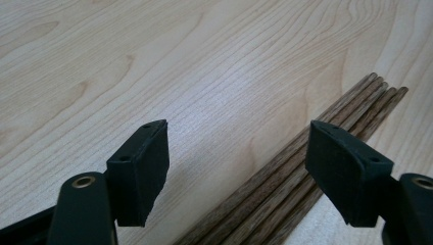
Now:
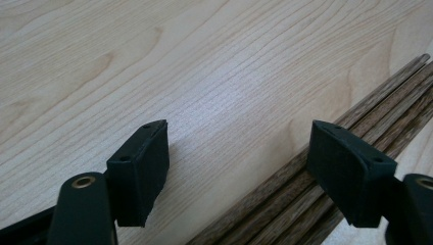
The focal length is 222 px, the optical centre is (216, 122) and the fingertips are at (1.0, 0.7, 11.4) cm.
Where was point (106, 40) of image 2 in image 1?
[81, 69]
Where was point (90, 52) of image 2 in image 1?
[65, 81]
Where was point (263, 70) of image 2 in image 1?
[227, 92]
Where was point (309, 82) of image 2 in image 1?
[270, 101]
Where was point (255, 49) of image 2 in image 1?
[220, 72]
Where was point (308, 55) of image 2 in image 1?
[269, 76]
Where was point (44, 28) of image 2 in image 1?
[21, 59]
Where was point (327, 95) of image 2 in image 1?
[285, 112]
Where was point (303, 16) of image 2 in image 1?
[265, 39]
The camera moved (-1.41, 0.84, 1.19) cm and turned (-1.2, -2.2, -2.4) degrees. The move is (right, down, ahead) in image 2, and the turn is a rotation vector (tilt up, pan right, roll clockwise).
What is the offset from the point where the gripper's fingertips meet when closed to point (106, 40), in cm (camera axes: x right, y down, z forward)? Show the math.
Match in image 1: (81, 69)
Lens distortion: small
Corrected for the turn = (81, 69) rotated by (1.2, 2.2, 2.4) degrees = (94, 60)
Parallax in y = 60 - 40 = 20 px
Pixels from centre = 60 - 122 = -62 px
Depth = (focal length * move down - pixels from centre * move ahead) / parallax = (222 * 0.84 - (-62) * 1.19) / 20 = (186.48 - (-73.78)) / 20 = 260.26 / 20 = 13.0 cm
Right of the camera = (x - centre x) * depth / focal length = (106 - 216) * 13.0 / 222 = -6.4 cm
Down from the camera = (y - centre y) * depth / focal length = (40 - 122) * 13.0 / 222 = -4.8 cm
From the fingertips = (right, down, depth) - fingertips = (-6.4, -4.8, 13.0) - (1.0, 0.7, 11.4) = (-7.4, -5.5, 1.6) cm
Between the fingers? no
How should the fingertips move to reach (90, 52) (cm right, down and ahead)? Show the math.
Match in image 1: (65, 81)
Lens distortion: small
Corrected for the turn = (65, 81) rotated by (1.2, 2.2, 2.4) degrees = (78, 71)
Parallax in y = 71 - 52 = 19 px
Pixels from centre = 71 - 122 = -51 px
Depth = (focal length * move down - pixels from centre * move ahead) / parallax = (222 * 0.84 - (-51) * 1.19) / 19 = (186.48 - (-60.69)) / 19 = 247.17 / 19 = 13.0 cm
Right of the camera ≈ -7.5 cm
Down from the camera ≈ -4.2 cm
From the fingertips = (right, down, depth) - fingertips = (-7.5, -4.2, 13.0) - (1.0, 0.7, 11.4) = (-8.5, -4.9, 1.6) cm
Between the fingers? no
